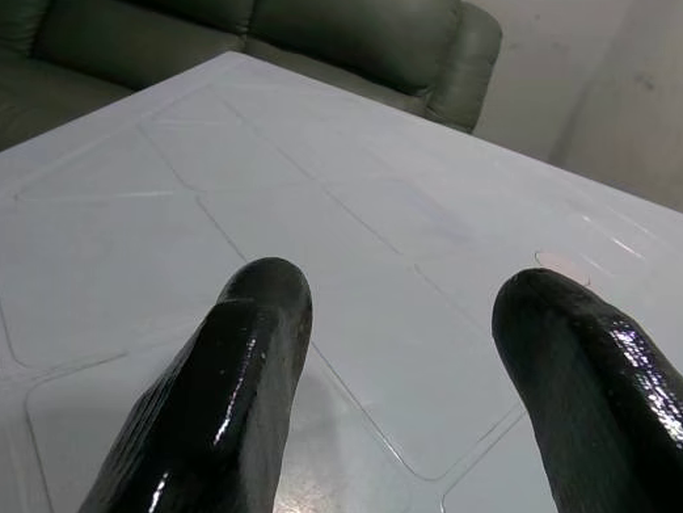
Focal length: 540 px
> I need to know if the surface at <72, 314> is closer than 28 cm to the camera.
yes
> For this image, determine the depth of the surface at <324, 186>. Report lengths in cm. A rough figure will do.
about 42 cm
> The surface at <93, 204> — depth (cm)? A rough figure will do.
about 29 cm
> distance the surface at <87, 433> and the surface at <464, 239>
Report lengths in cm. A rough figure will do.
about 32 cm
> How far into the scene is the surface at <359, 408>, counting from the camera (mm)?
about 220 mm
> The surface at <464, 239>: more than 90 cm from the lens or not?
no
